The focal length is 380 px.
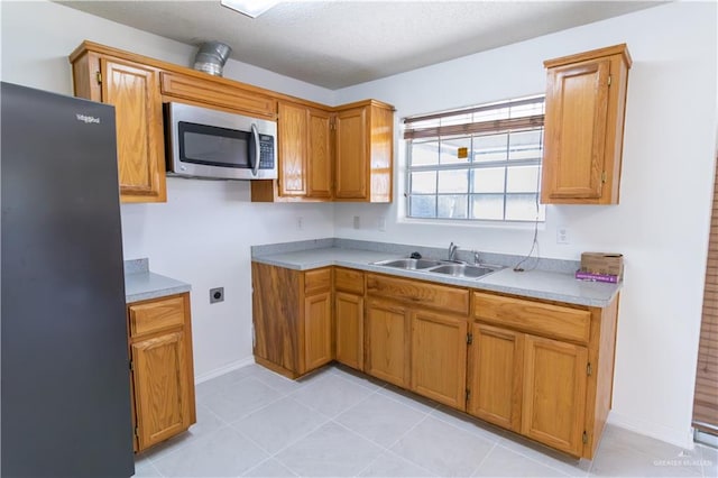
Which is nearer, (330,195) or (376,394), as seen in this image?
(376,394)

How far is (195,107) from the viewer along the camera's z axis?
2379 mm

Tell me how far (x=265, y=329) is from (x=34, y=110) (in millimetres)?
2198

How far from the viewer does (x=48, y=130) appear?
1.36 meters

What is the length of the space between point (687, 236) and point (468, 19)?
5.74 ft

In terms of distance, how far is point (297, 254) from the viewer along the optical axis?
10.8 feet

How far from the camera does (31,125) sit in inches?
51.8

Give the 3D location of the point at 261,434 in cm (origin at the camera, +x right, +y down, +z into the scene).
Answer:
(-58, 117, 224)

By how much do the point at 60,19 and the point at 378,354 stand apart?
287 cm

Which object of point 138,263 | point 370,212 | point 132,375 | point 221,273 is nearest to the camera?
point 132,375

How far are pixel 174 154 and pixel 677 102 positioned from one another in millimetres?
2873

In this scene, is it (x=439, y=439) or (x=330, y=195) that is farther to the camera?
(x=330, y=195)

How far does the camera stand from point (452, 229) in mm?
2994

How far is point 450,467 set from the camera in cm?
197

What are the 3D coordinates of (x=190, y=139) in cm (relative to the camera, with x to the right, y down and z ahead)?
(-105, -62, 234)

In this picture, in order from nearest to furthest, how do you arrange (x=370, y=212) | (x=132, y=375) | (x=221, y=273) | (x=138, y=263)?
(x=132, y=375) < (x=138, y=263) < (x=221, y=273) < (x=370, y=212)

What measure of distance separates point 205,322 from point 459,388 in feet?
6.30

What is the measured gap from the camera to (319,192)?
328 centimetres

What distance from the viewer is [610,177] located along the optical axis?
2057 mm

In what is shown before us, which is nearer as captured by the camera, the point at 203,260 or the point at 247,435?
the point at 247,435

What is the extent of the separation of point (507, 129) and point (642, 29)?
88 centimetres

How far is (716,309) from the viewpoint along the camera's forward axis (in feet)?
6.93

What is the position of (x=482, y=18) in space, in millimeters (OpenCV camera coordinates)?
(742, -1320, 2254)
